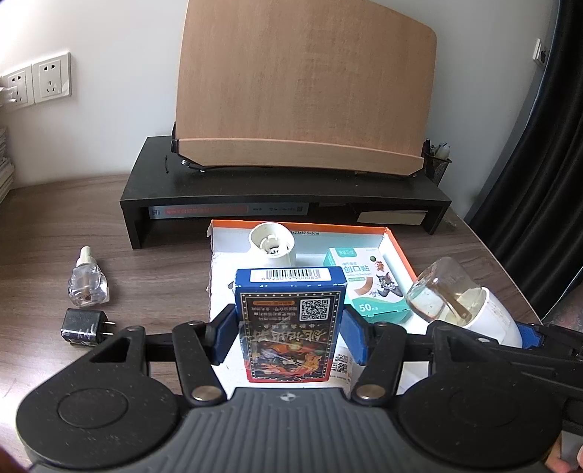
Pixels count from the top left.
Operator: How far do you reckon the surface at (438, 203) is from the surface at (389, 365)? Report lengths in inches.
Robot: approx. 16.0 in
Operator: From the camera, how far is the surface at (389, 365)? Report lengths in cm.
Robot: approx. 7.0 cm
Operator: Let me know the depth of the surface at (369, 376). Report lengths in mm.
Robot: approx. 65 mm
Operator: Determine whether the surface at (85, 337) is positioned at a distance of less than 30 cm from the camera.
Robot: yes
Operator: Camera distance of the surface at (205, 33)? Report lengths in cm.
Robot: approx. 26.0 cm
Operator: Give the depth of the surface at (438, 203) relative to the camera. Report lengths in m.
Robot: approx. 0.405 m
